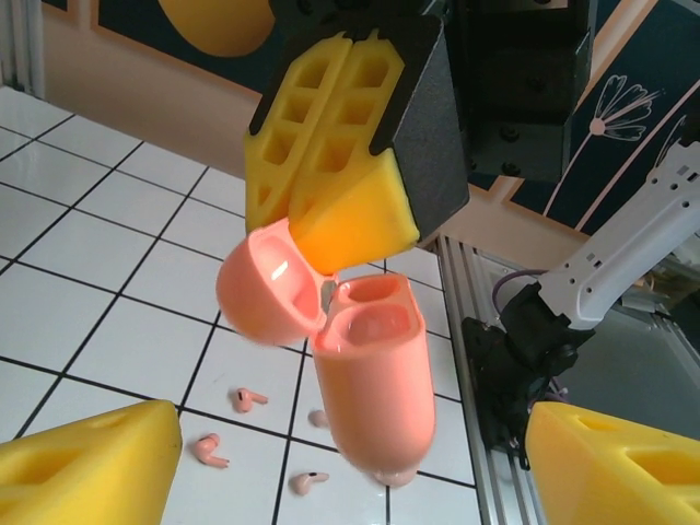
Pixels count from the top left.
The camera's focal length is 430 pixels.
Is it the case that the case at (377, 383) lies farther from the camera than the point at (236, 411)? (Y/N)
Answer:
N.
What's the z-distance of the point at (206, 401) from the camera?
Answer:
39.1 centimeters.
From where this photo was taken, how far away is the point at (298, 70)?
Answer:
12.7 centimeters.
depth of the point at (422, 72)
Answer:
10.3 centimeters.
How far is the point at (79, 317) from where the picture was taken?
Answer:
40.1 centimeters.
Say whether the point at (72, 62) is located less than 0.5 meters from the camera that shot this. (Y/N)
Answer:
N.
